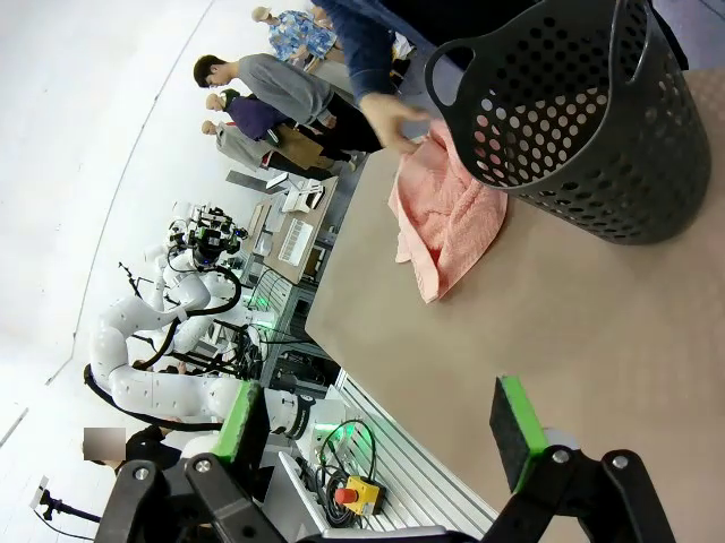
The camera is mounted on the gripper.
Between pixel column 156, row 213 and pixel column 477, row 429, which is further from where the shot was taken? Answer in JSON.
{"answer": "pixel column 156, row 213"}
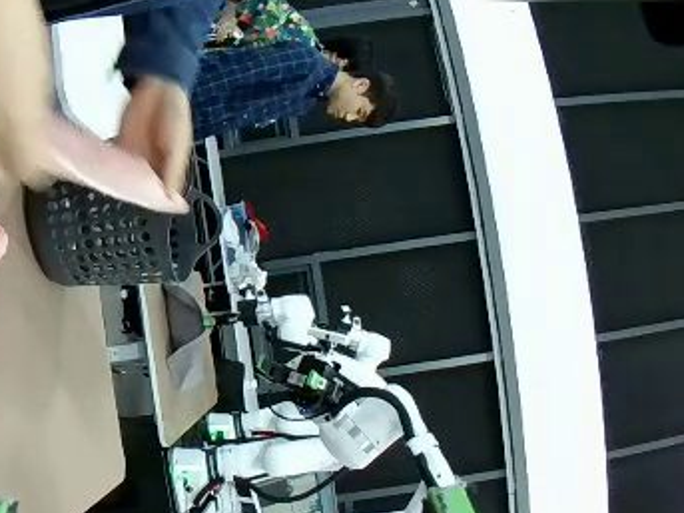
Between pixel column 168, row 358 and pixel column 22, row 502, which is further from where the shot was taken? Answer in JSON.
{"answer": "pixel column 168, row 358"}
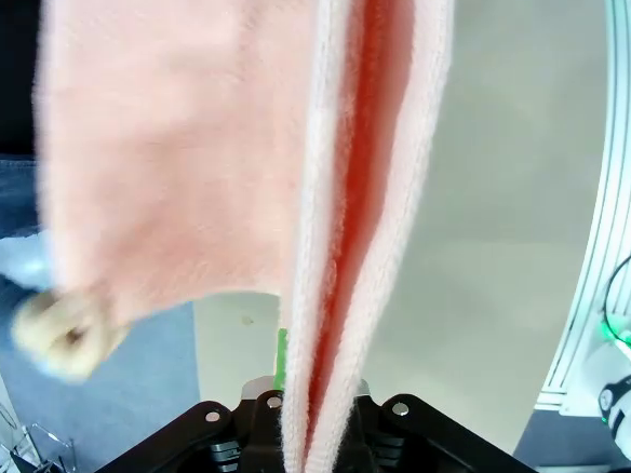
Between pixel column 583, row 467 and pixel column 591, row 267, which is further from where the shot was taken? Answer in JSON.
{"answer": "pixel column 583, row 467"}
